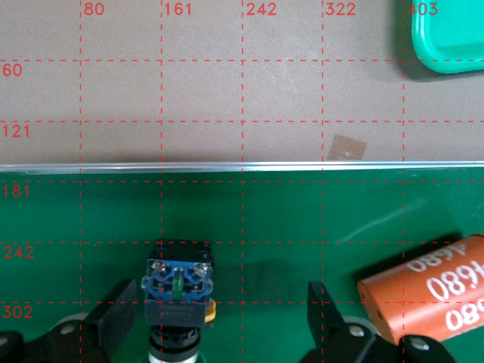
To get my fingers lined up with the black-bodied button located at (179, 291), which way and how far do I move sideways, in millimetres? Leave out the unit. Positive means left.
22
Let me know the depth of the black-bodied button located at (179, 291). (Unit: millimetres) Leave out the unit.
150
